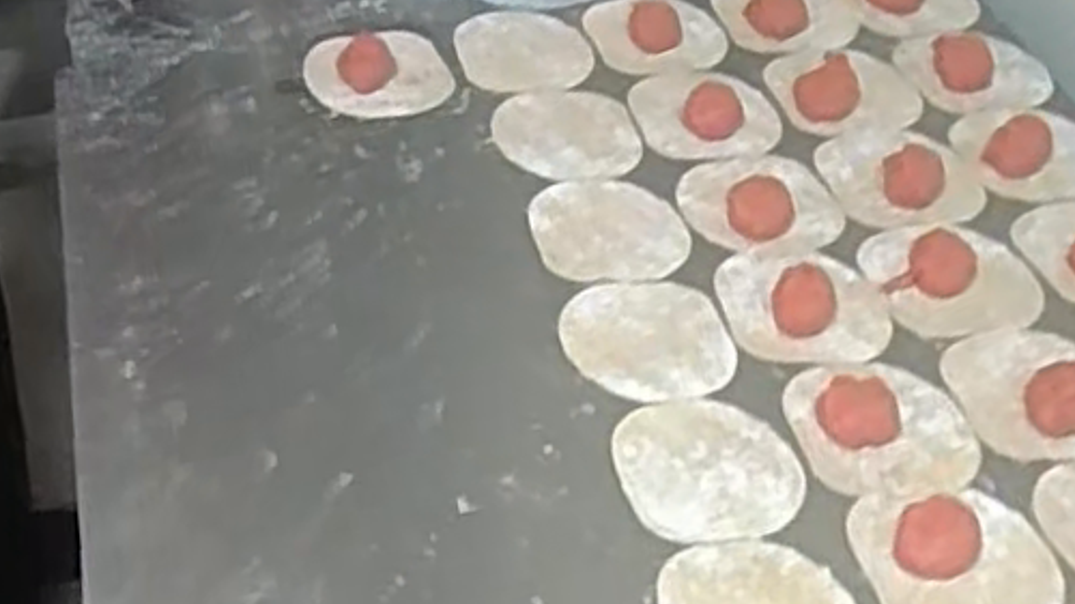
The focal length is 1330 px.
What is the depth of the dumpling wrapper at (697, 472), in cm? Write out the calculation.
Edge pixels: (615, 472), (804, 472)
Actual size ≈ 8.9 cm
Size in the image = 804 - 615 = 189 px
Depth = focal length * actual size / size in the image = 1330 * 8.9 / 189 = 62.6 cm
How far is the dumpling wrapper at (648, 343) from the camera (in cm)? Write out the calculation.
Edge pixels: (559, 342), (733, 342)
Actual size ≈ 9.0 cm
Size in the image = 733 - 559 = 174 px
Depth = focal length * actual size / size in the image = 1330 * 9.0 / 174 = 68.8 cm
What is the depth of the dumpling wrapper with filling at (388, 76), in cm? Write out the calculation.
Edge pixels: (302, 81), (454, 76)
Actual size ≈ 9.4 cm
Size in the image = sqrt((454 - 302)^2 + (81 - 76)^2) = 152 px
Depth = focal length * actual size / size in the image = 1330 * 9.4 / 152 = 82.2 cm
